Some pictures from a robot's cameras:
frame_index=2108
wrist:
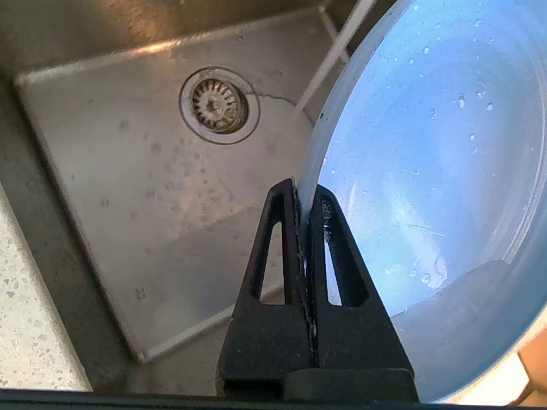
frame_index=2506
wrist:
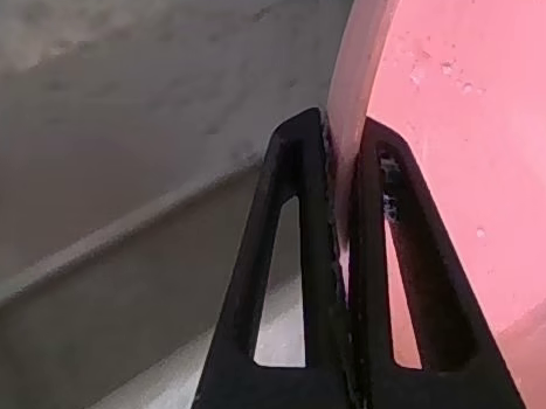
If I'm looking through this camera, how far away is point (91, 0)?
47.3 cm
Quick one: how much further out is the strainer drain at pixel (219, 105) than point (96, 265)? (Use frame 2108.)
8.4 cm
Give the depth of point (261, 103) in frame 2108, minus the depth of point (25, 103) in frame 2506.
8.6 cm
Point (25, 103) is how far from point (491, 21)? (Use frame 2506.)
34.6 cm
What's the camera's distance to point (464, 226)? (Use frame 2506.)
19.1 cm
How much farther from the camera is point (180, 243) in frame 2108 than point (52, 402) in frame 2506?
20.2 cm
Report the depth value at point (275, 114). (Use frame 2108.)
54.9 cm
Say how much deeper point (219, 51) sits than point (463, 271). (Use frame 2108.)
28.1 cm
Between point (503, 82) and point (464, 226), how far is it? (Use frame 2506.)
3.7 cm
